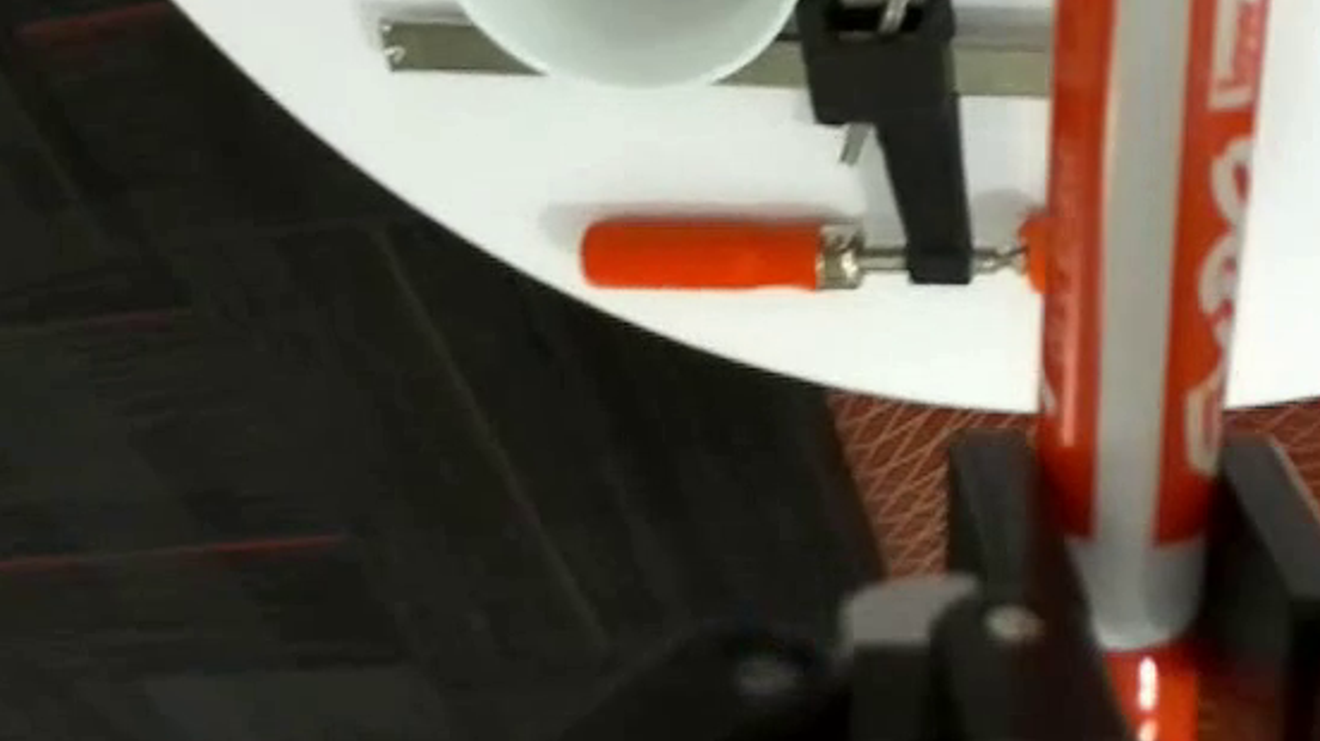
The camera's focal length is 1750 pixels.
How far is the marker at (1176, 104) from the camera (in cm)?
13.6
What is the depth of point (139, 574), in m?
2.16
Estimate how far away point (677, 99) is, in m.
0.54
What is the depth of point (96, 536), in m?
2.12
